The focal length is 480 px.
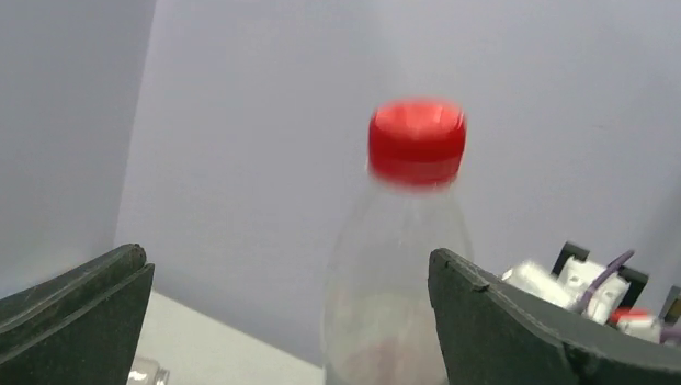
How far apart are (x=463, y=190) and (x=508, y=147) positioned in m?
0.102

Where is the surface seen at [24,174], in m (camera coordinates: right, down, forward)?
(-0.505, -0.028, 0.716)

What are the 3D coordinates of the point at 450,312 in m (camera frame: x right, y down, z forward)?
(0.029, 0.032, 0.129)

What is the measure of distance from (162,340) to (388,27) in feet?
2.178

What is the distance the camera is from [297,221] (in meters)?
0.895

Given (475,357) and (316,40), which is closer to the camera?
(475,357)

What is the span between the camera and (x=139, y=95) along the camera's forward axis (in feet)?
3.036

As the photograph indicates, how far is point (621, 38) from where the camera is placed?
2.520ft

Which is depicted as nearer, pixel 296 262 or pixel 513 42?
pixel 513 42

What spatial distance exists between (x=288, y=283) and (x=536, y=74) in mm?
571

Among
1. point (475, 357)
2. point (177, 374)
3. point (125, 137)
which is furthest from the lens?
point (125, 137)

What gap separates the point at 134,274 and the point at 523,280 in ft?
0.717

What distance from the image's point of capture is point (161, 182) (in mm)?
950

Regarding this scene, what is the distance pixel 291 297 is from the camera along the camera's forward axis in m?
0.922

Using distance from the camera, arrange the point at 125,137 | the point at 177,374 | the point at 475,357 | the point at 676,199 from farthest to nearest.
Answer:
the point at 125,137 → the point at 676,199 → the point at 177,374 → the point at 475,357

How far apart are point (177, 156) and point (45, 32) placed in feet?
1.082

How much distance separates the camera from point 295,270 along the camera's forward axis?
91.1 cm

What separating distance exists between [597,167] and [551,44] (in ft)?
0.696

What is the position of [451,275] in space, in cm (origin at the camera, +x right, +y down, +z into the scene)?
(2.9, 2.2, 12.8)

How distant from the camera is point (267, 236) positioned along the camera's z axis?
35.96 inches

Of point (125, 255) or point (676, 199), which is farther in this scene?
point (676, 199)

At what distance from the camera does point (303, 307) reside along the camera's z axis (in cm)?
91.9

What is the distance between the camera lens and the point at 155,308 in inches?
34.47
